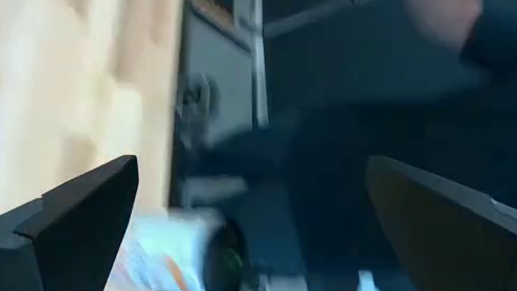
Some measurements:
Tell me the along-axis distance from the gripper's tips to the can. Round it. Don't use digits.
eight centimetres
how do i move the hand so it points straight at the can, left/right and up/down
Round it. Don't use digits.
left: four centimetres / down: eleven centimetres
